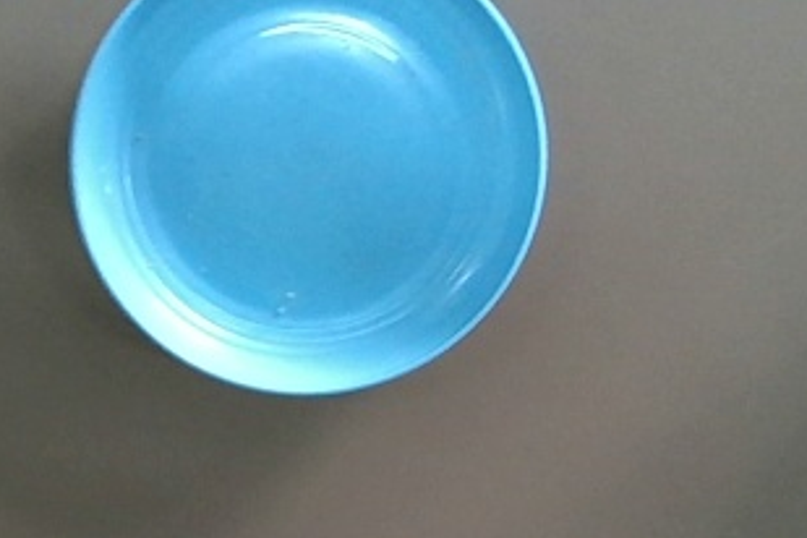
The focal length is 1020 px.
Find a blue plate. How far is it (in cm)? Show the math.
Pixel: (309, 158)
Endpoints: (71, 159), (547, 159)
Size in the image = 547 - 71 = 476 px
Real size ≈ 19.8 cm
Distance from the camera = focal length · real size / size in the image = 1020 · 19.8 / 476 = 42.4 cm
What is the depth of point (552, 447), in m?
0.505
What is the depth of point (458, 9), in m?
0.409
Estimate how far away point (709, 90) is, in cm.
44.6
